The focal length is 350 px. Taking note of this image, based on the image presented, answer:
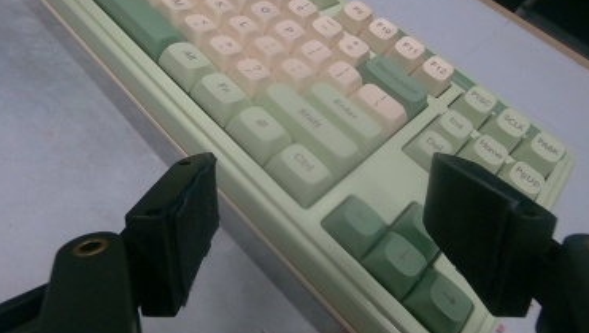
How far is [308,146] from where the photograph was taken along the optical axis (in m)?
0.14

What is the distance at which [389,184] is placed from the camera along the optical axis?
0.468 feet

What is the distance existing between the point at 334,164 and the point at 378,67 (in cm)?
6.8

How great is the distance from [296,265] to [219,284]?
2.8 cm

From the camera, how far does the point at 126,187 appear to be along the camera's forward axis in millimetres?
137

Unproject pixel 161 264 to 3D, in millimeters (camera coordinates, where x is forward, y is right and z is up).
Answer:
(67, -26, -19)

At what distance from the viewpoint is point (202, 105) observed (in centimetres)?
14.4

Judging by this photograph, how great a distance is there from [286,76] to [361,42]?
0.05 m

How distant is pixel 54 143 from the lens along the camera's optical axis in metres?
0.14

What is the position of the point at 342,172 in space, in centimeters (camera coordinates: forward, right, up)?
(13.7, 1.9, -0.2)

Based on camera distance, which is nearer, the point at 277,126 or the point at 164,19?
the point at 277,126

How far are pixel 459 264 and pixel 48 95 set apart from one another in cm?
17.3

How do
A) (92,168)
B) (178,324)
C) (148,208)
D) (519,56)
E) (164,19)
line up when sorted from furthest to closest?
(519,56) > (164,19) > (92,168) > (178,324) > (148,208)

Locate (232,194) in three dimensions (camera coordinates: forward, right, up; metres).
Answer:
(0.136, -0.024, -0.011)

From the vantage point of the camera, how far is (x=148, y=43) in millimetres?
153

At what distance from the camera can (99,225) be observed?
12.5 cm

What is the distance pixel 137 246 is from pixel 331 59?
137mm

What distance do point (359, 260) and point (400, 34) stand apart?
0.496ft

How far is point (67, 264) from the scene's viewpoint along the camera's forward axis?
62mm

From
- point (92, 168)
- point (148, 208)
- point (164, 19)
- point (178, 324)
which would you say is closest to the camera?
point (148, 208)

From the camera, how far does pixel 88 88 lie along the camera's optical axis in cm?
16.1

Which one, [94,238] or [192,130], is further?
[192,130]

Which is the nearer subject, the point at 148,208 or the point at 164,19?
the point at 148,208
